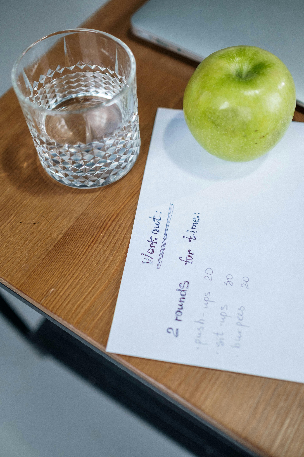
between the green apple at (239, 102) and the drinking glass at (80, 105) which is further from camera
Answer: the drinking glass
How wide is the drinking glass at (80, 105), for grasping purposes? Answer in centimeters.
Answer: approximately 8.1 cm
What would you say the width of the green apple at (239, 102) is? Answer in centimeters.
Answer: approximately 7.7 cm
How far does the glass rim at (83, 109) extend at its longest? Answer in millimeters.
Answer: approximately 82 mm
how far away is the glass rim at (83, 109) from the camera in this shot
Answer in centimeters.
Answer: approximately 31.2 cm
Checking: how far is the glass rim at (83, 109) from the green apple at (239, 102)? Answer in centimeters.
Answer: approximately 10.0 cm
